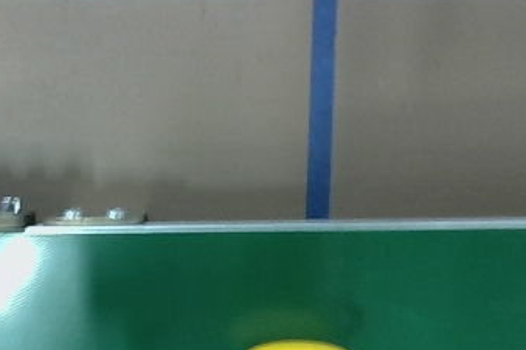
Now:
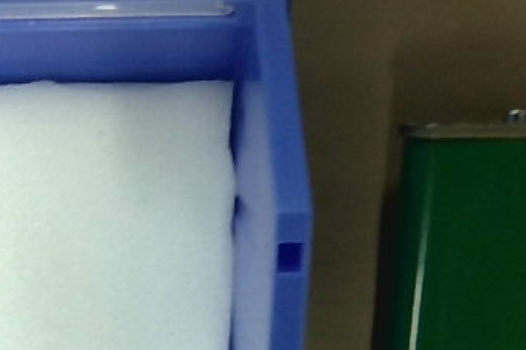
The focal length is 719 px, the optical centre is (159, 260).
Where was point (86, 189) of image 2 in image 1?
out of view
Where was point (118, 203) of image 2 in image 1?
out of view
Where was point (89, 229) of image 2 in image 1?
out of view
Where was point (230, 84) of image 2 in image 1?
out of view
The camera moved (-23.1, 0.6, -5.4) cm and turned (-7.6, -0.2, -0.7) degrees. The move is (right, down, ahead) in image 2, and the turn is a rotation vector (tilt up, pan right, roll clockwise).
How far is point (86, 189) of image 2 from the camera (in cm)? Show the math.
Match in image 1: out of view, so can't triangulate
Estimated depth ≈ 33.8 cm
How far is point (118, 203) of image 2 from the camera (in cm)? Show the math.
Match in image 1: out of view, so can't triangulate
Estimated depth ≈ 34.0 cm
